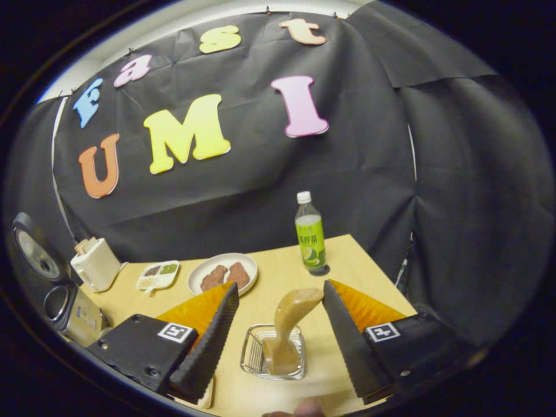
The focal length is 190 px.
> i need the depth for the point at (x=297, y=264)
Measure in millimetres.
Somewhere near 485 mm.
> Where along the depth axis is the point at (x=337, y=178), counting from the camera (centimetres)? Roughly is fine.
The depth is 69 cm.
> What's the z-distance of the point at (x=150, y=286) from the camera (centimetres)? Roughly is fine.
About 44 cm from the camera.
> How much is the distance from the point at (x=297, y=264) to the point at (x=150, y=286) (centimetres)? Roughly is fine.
Roughly 47 cm.
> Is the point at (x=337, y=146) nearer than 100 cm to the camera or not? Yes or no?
Yes
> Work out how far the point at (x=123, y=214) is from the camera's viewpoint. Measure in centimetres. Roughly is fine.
65 cm, roughly.
